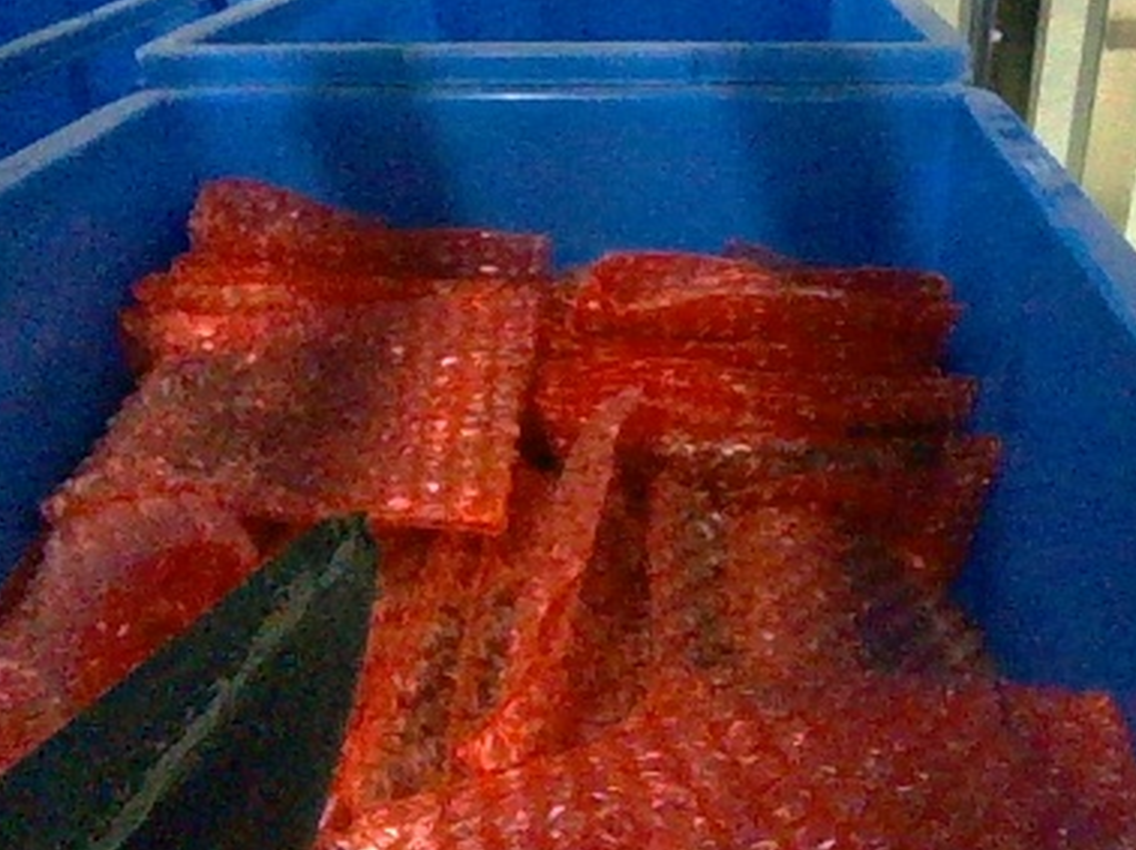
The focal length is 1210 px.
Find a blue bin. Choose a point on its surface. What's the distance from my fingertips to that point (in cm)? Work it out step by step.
Where the fingertips would meet: at (849, 554), depth ≈ 10.1 cm
Blue bin: at (530, 10), depth ≈ 93.4 cm
Forward = object depth − fingertip depth = 93.4 − 10.1 = 83.3 cm
Right of the fingertips ≈ -17.3 cm
Down from the fingertips ≈ -23.3 cm
Straight-line distance = √(forward² + right² + down²) = √(83.3² + (-17.3)² + (-23.3)²) = 88.2 cm
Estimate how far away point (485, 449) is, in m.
0.362
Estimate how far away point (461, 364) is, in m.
0.395
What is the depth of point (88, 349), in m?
0.403
